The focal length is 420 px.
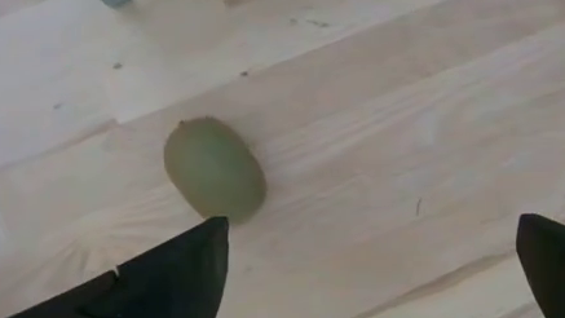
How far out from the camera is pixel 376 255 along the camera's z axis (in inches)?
11.83

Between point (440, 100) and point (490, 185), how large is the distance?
0.247ft

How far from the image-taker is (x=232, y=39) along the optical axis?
0.30 meters

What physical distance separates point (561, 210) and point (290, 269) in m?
0.21

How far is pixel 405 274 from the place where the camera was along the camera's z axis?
30.1 centimetres

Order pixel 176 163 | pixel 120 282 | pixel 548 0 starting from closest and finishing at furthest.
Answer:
pixel 120 282
pixel 176 163
pixel 548 0

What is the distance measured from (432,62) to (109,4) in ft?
0.74

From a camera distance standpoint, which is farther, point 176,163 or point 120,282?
point 176,163

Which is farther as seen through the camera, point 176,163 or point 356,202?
point 356,202

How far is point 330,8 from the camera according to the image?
29.5 centimetres

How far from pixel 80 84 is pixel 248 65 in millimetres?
112

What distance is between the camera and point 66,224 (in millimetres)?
299

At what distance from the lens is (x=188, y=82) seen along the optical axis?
29.6 cm

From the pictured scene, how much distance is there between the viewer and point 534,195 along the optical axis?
299 millimetres

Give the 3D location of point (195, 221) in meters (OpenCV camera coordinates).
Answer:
(-0.059, 0.043, 0.299)

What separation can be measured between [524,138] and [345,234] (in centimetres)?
15.4

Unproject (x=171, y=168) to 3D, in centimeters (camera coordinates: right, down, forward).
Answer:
(-6.5, 0.6, 25.8)

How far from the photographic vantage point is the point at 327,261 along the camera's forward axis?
0.986ft

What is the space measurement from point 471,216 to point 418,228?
0.04 metres

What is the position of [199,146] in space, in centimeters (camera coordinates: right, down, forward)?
(-4.8, -0.7, 25.4)

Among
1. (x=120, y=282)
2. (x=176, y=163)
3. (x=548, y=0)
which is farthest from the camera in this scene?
(x=548, y=0)

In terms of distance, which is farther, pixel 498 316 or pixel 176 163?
pixel 498 316

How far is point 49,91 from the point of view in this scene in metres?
0.30
